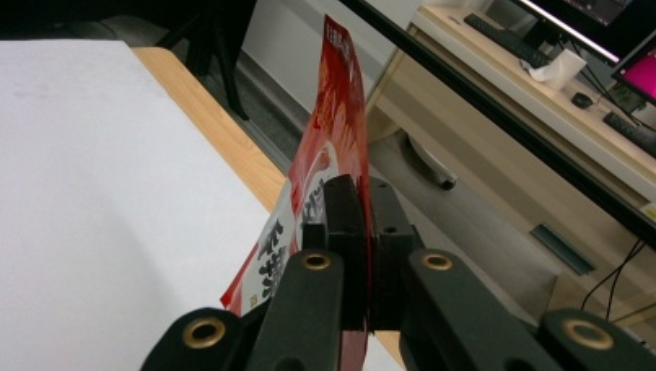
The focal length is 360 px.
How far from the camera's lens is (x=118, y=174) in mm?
421

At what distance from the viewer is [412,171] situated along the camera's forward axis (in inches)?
73.51

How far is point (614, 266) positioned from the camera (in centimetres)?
112.8

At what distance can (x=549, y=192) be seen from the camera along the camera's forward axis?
46.58 inches

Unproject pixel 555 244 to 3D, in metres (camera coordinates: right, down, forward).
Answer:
(0.786, 0.205, 1.224)

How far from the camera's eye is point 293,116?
1.748m

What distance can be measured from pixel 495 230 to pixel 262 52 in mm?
1482

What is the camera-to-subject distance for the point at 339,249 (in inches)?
3.09

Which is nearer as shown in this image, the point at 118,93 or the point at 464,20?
the point at 118,93

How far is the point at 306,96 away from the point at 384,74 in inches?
16.89

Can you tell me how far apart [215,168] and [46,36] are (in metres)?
1.474

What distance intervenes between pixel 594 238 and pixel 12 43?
150.3cm

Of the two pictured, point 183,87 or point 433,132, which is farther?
point 433,132

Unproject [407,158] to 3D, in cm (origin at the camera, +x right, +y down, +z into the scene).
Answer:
(43.4, -14.7, 193.0)

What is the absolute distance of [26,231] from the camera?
33.7 cm

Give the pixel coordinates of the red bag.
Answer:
[324,150]

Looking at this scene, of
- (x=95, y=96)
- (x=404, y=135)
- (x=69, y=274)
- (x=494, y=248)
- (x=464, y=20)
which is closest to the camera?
(x=69, y=274)

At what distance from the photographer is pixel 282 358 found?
0.161 feet
